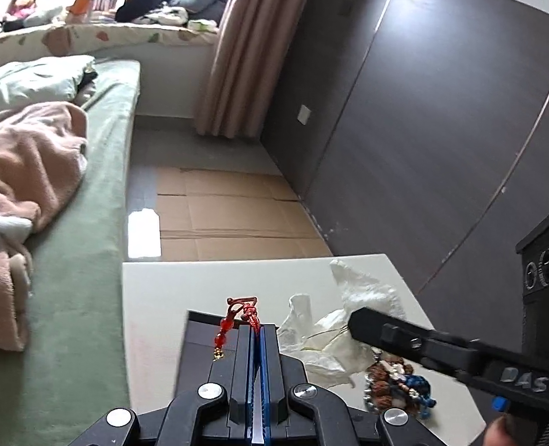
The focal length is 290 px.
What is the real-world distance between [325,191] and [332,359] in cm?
115.2

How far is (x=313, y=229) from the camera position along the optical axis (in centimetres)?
130.1

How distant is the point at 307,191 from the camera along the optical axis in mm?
1398

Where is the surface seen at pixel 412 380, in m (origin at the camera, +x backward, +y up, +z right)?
(-0.291, -0.185, 0.173)

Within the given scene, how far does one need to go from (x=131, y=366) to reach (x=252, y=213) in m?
1.039

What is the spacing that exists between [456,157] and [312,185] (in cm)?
73.6

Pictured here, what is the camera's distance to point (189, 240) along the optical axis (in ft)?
3.340

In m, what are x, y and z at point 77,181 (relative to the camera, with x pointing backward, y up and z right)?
(-0.386, 0.075, -0.309)

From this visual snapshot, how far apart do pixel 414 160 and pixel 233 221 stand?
72.1cm

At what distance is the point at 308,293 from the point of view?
15.20 inches

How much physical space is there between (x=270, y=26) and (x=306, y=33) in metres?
0.196

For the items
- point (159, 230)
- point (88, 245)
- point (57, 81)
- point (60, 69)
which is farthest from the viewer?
point (159, 230)

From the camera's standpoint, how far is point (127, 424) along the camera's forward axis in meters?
0.054

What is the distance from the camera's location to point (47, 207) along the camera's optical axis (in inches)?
12.43

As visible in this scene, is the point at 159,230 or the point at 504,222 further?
the point at 159,230

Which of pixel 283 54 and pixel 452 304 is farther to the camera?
pixel 283 54

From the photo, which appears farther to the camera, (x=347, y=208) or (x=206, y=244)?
(x=347, y=208)

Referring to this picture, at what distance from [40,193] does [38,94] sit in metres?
0.412

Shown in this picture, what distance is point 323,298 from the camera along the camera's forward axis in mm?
387

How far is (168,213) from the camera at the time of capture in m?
1.096

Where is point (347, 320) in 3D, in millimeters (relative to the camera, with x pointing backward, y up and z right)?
(-153, -53, 41)

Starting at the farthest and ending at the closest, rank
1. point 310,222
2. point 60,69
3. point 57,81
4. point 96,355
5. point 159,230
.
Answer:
1. point 310,222
2. point 159,230
3. point 60,69
4. point 57,81
5. point 96,355

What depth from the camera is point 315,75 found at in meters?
1.327
